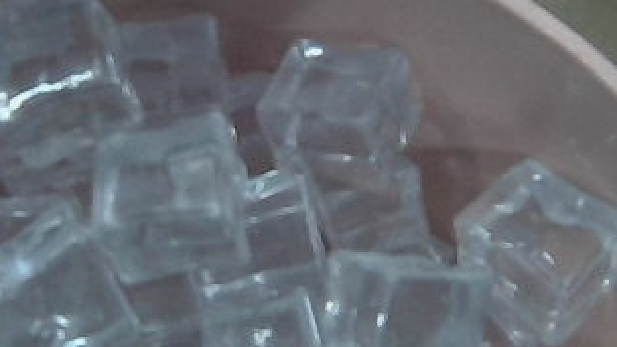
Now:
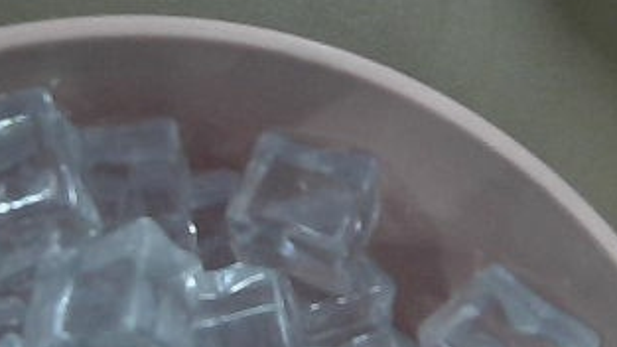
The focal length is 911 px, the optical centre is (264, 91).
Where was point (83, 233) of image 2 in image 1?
[127, 119]
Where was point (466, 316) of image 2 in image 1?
[500, 212]
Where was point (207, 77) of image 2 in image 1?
out of view
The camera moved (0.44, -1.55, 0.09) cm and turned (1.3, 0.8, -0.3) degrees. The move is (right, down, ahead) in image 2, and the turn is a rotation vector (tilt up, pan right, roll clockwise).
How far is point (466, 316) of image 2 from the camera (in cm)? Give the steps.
Same point in image 1: (500, 212)
Lens distortion: small
Without the rotation = (500, 212) rotated by (-1.3, -0.8, 0.3) degrees = (487, 234)
Shift in y = 234 − 316 = -82 px
Pixels from centre = 234 − 91 = 143 px
Depth = (focal length × move down − pixels from centre × move ahead) / shift = (911 × (-1.55) − 143 × 0.09) / (-82) = (-1412.05 − 12.87) / (-82) = -1424.92 / (-82) = 17.4 cm
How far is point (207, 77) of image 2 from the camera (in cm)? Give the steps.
Same point in image 1: out of view, so can't triangulate
Depth ≈ 15.2 cm
